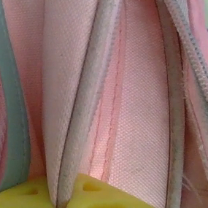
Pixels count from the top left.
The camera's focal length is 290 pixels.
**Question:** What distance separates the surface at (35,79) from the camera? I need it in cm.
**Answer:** 8.6cm

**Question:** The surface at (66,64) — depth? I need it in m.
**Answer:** 0.074m

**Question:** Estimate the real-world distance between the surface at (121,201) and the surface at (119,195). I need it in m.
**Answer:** 0.003m

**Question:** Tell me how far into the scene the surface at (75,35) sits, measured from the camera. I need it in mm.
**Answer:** 74mm

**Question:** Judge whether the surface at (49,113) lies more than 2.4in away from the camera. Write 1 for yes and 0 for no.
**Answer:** 1

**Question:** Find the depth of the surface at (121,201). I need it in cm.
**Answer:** 7.5cm

